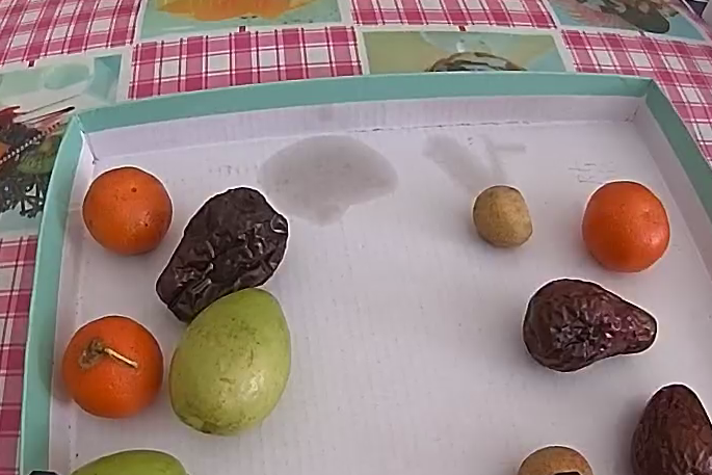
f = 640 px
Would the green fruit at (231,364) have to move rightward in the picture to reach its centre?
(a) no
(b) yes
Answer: b
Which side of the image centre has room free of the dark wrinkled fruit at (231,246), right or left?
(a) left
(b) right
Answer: b
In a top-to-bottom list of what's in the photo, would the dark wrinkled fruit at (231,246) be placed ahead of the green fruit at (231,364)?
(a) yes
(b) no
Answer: a
